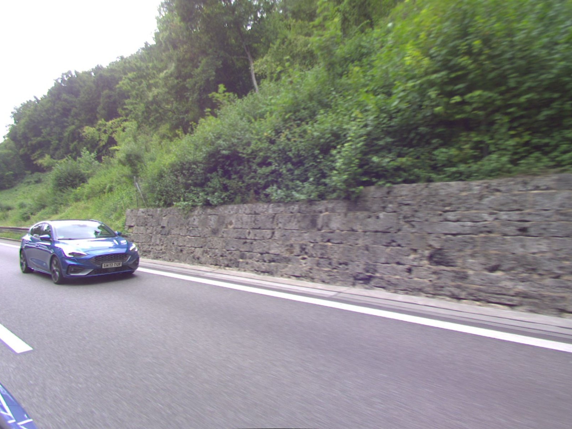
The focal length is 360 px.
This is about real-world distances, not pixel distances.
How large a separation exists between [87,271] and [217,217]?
3.76 metres

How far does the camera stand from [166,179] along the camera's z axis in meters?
12.4

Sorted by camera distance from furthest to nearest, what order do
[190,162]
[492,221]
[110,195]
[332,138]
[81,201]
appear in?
1. [81,201]
2. [110,195]
3. [190,162]
4. [332,138]
5. [492,221]

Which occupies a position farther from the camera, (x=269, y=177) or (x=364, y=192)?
(x=269, y=177)

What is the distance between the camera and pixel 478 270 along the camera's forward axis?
563 centimetres

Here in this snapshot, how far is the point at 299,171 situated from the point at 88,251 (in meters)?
6.01

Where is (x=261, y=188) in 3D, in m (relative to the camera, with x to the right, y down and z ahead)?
(-0.65, -0.68, 9.51)

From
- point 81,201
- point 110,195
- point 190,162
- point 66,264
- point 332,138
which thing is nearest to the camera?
point 332,138

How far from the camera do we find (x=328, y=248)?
7473 millimetres

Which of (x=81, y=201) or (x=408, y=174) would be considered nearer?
(x=408, y=174)

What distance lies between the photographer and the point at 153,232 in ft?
40.0

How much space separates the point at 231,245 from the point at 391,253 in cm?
441

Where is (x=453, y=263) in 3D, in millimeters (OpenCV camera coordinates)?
(2717, 775, 5867)

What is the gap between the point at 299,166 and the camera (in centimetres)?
906

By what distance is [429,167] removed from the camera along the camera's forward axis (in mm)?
6853

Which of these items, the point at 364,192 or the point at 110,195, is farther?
the point at 110,195

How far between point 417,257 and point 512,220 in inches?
60.9

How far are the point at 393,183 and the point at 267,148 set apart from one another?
11.7ft

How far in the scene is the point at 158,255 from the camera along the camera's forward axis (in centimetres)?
1162

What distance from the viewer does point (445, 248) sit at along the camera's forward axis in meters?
6.11

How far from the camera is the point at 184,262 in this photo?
34.9 ft

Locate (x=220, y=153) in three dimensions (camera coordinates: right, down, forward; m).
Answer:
(-1.96, -1.77, 10.53)

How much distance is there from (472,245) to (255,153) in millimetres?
5742
